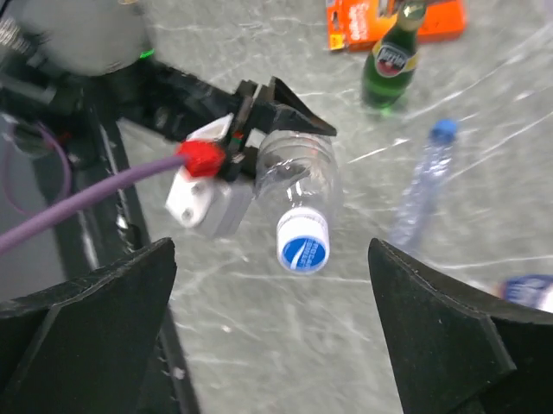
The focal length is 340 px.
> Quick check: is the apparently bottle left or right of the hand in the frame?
right
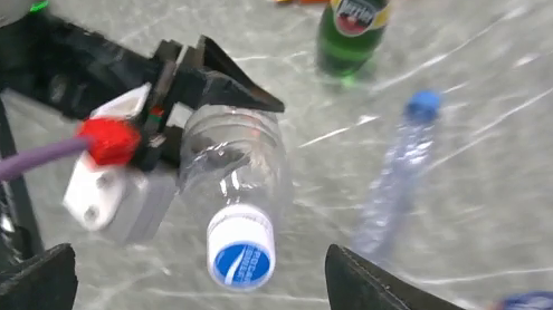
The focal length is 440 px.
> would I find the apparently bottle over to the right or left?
right
